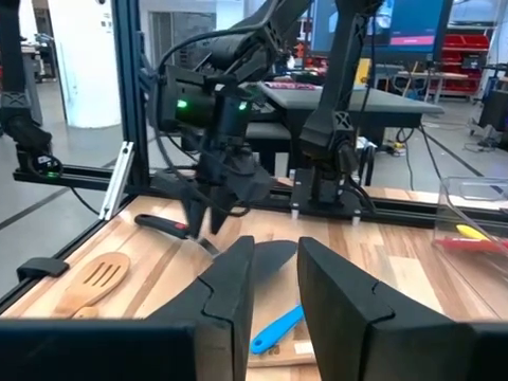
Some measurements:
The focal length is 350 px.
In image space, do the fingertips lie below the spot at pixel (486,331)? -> No
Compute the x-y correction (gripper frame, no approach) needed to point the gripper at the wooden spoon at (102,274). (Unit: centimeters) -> Left 19.4 cm; down 19.9 cm
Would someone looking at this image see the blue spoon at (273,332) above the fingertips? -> No
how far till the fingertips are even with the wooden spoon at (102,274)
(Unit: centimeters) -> 27.9 cm
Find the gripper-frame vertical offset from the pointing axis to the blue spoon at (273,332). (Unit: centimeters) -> Down 19.8 cm
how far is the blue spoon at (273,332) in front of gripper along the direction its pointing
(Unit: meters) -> 0.178 m
